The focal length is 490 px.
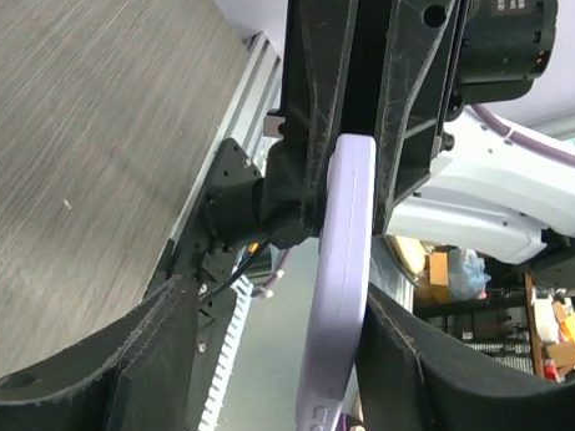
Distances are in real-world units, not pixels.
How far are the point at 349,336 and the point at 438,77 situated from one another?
12.1 cm

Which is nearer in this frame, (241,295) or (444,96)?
(444,96)

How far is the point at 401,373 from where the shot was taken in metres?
0.088

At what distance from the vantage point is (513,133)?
365mm

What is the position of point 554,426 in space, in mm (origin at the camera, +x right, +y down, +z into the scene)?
(25, 20, 45)

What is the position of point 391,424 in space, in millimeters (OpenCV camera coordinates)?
(21, 41, 96)

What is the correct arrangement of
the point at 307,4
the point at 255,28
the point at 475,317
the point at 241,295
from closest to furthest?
the point at 307,4
the point at 241,295
the point at 255,28
the point at 475,317

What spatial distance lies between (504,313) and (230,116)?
3.042 m

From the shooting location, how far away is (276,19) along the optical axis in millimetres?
661

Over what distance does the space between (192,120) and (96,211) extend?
16.9 cm

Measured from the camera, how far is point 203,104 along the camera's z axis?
0.538 metres

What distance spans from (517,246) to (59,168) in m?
0.387

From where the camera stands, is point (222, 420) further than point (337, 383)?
Yes

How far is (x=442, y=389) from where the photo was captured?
68 mm

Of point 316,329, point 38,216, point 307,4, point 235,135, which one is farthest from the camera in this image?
point 235,135

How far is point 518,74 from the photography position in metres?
0.269

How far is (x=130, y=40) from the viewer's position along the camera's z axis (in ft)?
1.509

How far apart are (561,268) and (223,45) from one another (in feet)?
1.442

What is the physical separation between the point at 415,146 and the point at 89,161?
0.284 m

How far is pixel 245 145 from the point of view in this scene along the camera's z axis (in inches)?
23.20

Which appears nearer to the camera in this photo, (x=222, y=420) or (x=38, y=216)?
(x=38, y=216)

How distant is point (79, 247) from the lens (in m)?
0.366

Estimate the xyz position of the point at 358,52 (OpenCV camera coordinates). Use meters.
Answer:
(0.028, -0.064, 0.194)
